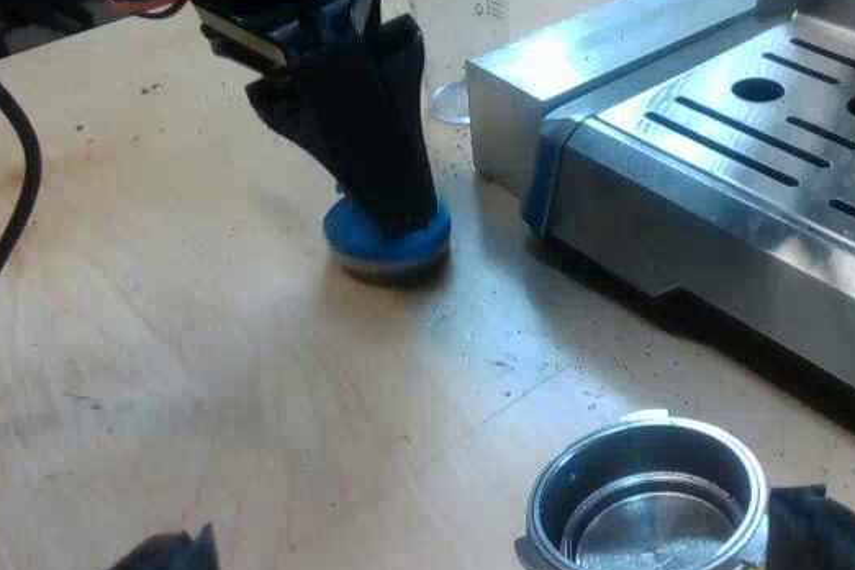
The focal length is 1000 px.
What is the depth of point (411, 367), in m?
0.354
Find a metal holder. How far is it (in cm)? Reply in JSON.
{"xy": [647, 528], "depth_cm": 27.2}
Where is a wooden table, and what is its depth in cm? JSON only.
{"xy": [259, 443], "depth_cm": 33.2}
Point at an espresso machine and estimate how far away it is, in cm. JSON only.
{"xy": [785, 166], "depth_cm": 32.8}
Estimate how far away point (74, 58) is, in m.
0.569
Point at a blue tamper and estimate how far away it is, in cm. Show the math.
Location: (389, 244)
Endpoints: (326, 239), (449, 241)
Size in pixels = sqrt((449 - 326)^2 + (241 - 239)^2) = 123 px
Physical size: about 4.7 cm
Distance = focal length * physical size / size in pixels = 1000 * 4.7 / 123 = 38.2 cm
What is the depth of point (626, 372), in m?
0.343
